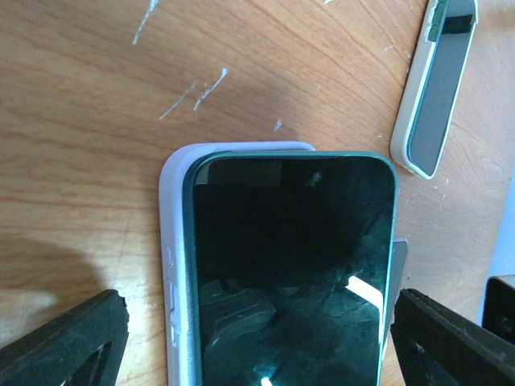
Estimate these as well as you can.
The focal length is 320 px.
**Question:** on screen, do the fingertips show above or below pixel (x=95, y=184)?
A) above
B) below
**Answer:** B

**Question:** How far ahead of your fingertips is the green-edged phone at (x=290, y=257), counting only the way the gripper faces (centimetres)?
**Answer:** 1.3 cm.

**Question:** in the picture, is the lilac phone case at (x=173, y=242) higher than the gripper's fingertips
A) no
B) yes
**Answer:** B

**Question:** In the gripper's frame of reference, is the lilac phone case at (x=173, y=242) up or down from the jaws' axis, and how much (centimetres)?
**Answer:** 1.7 cm up.

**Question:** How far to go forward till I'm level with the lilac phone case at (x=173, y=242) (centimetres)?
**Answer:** 1.0 cm.

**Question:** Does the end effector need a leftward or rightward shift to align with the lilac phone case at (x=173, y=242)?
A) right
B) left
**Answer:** B

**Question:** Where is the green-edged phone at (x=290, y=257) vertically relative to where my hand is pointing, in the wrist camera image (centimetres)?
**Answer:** 1.0 cm up.

